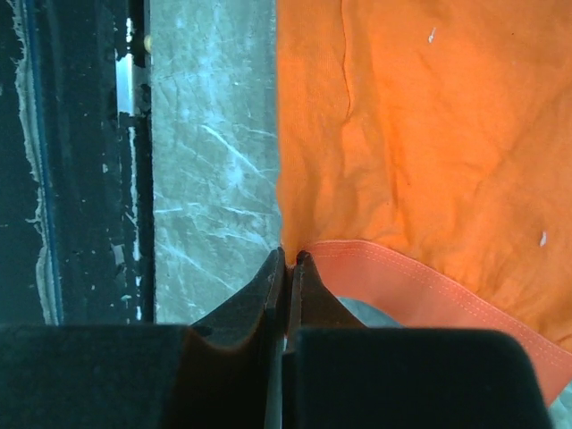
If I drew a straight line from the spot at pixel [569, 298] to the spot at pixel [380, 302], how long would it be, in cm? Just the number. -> 7
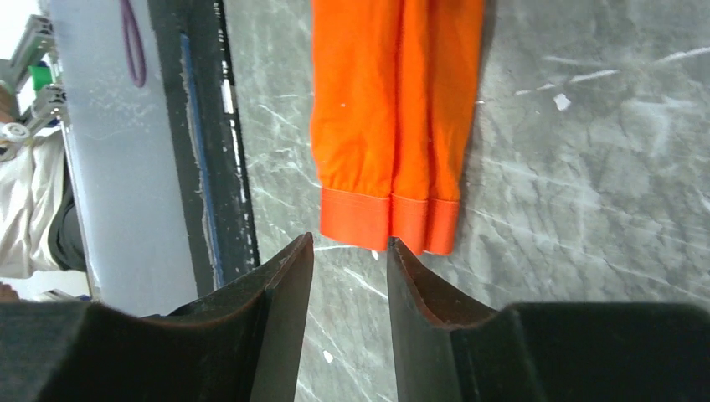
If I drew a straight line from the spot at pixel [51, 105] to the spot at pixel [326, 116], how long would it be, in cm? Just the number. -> 69
